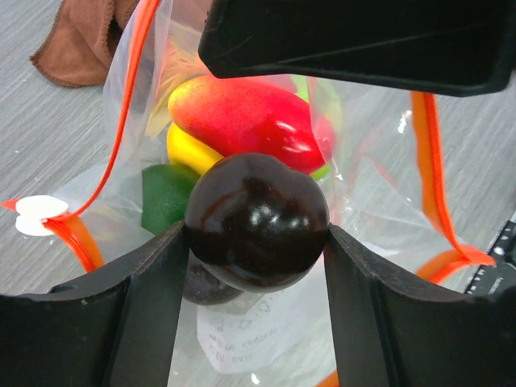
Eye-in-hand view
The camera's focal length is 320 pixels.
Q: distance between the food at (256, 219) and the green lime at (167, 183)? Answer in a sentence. The actual distance between the food at (256, 219) and the green lime at (167, 183) is close to 5.0 in.
